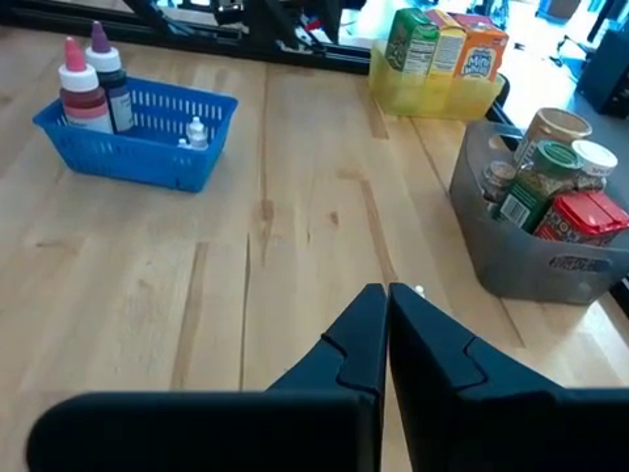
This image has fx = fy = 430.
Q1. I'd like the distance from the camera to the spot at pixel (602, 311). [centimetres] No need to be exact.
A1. 39 cm

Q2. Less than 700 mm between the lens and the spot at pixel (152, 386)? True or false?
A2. true

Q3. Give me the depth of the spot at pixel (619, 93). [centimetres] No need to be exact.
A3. 292 cm

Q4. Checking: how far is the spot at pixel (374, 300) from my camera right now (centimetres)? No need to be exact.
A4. 9 cm

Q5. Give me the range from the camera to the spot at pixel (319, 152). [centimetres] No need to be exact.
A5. 52 cm

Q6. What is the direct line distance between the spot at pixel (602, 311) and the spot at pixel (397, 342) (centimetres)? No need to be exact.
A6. 40 cm

